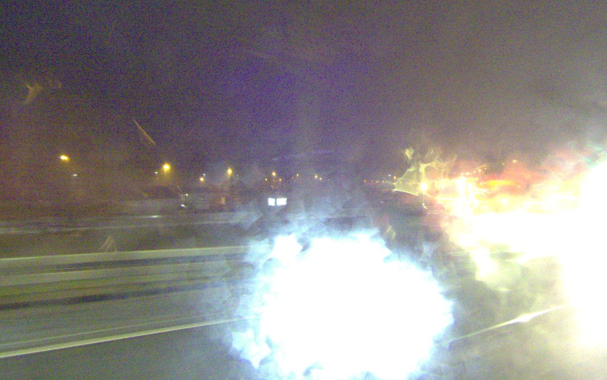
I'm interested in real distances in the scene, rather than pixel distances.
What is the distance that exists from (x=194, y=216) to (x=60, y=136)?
4.60 meters

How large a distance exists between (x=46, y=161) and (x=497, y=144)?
22.5 m

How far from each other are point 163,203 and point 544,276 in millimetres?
8399

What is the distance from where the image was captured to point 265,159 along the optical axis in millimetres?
16725

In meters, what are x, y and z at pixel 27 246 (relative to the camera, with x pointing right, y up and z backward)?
(-5.55, -1.11, -7.45)

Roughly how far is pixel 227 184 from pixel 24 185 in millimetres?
8653

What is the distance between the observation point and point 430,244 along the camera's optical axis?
3861 millimetres

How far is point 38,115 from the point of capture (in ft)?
31.2

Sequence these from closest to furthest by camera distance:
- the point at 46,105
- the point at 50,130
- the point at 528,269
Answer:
1. the point at 528,269
2. the point at 50,130
3. the point at 46,105

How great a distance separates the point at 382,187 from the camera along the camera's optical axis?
11245 millimetres

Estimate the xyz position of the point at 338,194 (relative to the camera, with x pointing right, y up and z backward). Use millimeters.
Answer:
(1767, -204, -18215)

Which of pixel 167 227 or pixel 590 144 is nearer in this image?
pixel 167 227

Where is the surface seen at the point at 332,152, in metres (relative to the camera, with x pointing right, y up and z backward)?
(1.51, 1.88, -18.59)

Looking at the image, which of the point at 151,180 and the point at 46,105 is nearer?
the point at 151,180

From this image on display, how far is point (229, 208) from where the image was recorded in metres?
11.3

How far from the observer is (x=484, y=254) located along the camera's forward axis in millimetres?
3726

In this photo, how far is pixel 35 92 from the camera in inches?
435

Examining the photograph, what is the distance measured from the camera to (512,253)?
3786mm

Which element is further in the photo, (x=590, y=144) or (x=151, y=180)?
(x=590, y=144)

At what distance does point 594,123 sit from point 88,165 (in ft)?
58.6

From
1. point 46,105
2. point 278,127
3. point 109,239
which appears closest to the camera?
point 109,239

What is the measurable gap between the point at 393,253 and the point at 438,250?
1.57 ft

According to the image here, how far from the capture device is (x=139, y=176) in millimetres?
12743
